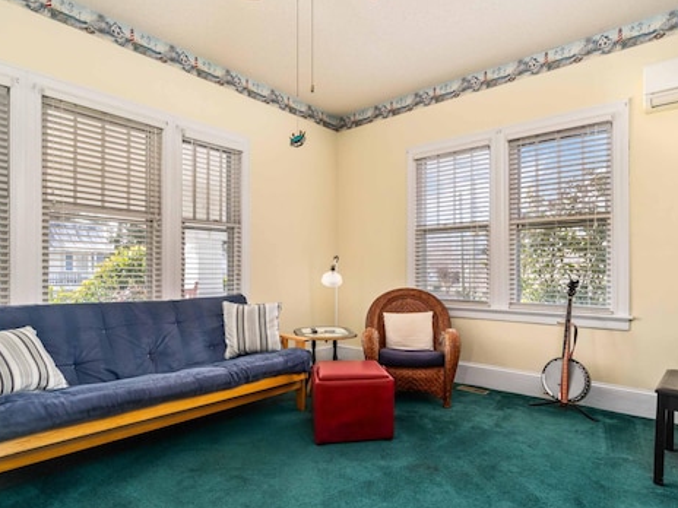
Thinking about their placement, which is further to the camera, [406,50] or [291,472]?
[406,50]

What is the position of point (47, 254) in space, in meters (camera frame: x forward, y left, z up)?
(2.93, 1.97, -0.01)

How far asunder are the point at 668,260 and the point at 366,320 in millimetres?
2592

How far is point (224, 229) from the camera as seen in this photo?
394 cm

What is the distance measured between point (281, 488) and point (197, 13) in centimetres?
318

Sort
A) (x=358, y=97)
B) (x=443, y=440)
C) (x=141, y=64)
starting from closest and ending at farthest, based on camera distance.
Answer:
(x=443, y=440) < (x=141, y=64) < (x=358, y=97)

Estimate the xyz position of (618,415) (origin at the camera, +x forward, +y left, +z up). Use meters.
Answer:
(2.98, -2.11, -1.22)

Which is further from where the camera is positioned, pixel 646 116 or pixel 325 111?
pixel 325 111

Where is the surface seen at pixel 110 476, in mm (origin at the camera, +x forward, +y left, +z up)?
(2208, 1208, -1186)

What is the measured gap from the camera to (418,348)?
3.66 m

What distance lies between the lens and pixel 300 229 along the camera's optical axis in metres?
4.58

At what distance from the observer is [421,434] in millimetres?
2728

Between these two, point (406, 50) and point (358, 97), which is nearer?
point (406, 50)

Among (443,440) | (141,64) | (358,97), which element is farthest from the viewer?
(358,97)

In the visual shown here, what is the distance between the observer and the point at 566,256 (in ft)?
11.1

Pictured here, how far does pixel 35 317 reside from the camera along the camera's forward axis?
261 centimetres

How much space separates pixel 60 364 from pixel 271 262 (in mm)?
2059

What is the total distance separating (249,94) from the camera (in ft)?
13.6

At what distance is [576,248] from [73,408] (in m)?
3.58

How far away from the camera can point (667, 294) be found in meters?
2.90

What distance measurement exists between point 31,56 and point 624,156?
4210 mm

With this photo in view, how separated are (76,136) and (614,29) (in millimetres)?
4065

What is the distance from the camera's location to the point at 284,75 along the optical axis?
13.2ft
